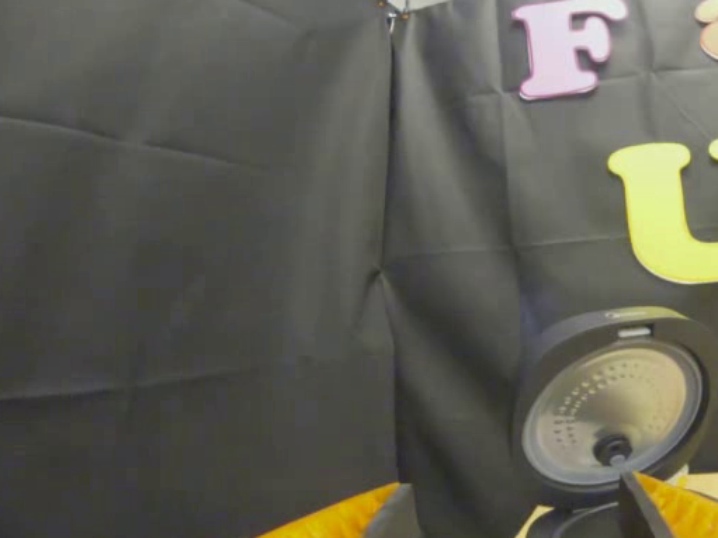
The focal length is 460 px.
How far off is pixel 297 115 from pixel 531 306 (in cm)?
70.7

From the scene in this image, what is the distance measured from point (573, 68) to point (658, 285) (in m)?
0.624

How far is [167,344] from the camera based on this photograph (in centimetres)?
69.4

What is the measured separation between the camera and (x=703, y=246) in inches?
26.13

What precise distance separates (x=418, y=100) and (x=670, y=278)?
81.1 centimetres

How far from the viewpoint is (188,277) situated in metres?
0.743

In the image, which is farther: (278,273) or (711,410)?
(278,273)

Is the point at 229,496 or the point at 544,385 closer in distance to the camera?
the point at 544,385

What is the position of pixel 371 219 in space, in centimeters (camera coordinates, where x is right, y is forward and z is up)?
(2.8, 109.3, 13.4)

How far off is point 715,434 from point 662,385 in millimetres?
492

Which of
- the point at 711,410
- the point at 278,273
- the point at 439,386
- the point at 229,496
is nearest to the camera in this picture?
the point at 711,410

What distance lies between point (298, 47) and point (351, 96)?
21.1 centimetres

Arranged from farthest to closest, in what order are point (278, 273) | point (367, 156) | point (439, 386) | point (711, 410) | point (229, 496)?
point (367, 156) → point (439, 386) → point (278, 273) → point (229, 496) → point (711, 410)

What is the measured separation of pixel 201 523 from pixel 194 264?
0.501 m

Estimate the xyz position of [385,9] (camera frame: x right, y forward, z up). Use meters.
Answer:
(0.009, 1.252, 0.951)

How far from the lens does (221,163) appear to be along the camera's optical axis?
814mm

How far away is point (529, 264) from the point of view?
2.924 ft

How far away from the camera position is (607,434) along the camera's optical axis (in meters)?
0.416

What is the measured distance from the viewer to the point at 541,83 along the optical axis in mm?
926

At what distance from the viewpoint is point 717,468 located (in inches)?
23.96

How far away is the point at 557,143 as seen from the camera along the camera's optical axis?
2.893ft

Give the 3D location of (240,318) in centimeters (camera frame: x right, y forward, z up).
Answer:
(-22.2, 80.7, -9.9)

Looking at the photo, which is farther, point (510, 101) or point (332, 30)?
point (332, 30)
